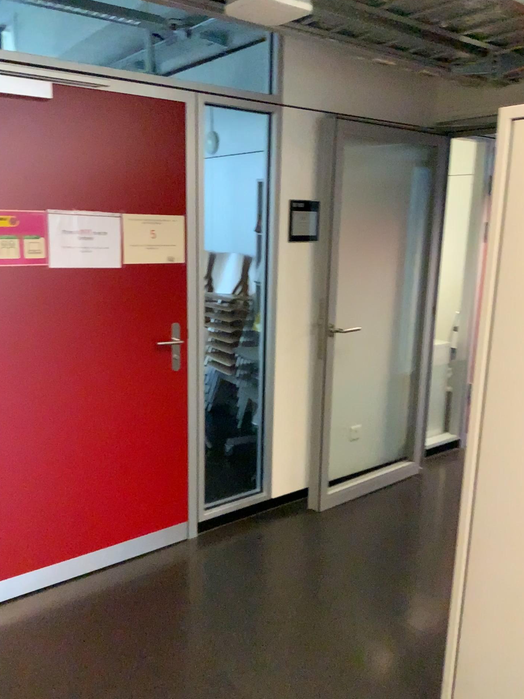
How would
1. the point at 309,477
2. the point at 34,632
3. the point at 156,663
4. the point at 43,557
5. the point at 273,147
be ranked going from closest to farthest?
the point at 156,663, the point at 34,632, the point at 43,557, the point at 273,147, the point at 309,477

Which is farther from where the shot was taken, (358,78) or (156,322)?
(358,78)

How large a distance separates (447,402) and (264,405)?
1.72 metres

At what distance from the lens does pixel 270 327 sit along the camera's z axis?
120 inches

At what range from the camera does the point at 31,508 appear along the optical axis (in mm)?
2497

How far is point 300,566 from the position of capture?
2.80m

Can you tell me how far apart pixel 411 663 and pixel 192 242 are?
1931mm

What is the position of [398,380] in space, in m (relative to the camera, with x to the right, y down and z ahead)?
(0.86, 0.20, 3.75)

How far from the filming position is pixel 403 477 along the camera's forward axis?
3760mm

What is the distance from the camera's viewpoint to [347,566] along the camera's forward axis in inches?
111

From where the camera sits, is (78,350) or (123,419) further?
(123,419)

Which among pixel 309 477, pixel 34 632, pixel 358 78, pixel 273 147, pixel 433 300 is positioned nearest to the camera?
pixel 34 632

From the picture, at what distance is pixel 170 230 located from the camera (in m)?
2.64

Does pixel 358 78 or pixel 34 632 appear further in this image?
pixel 358 78

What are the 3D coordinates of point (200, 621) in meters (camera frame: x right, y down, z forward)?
(-0.25, 1.10, 2.41)

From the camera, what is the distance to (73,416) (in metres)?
2.53

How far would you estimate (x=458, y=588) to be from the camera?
5.78 ft

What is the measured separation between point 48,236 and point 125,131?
54 centimetres

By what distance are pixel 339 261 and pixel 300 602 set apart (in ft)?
5.68

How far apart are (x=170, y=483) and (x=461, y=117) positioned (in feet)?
8.61

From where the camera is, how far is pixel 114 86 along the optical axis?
2340mm

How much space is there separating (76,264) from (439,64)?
6.13 feet

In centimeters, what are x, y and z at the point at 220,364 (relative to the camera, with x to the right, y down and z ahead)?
(-31, 11, 443)
